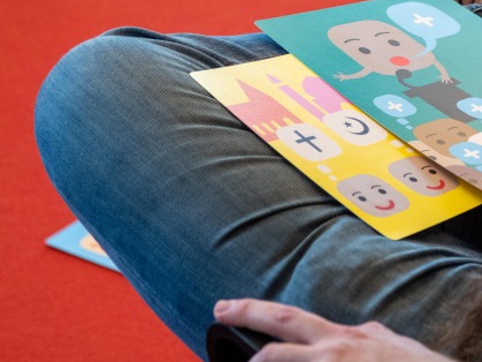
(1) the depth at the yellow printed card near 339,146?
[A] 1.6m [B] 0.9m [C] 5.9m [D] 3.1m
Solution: A
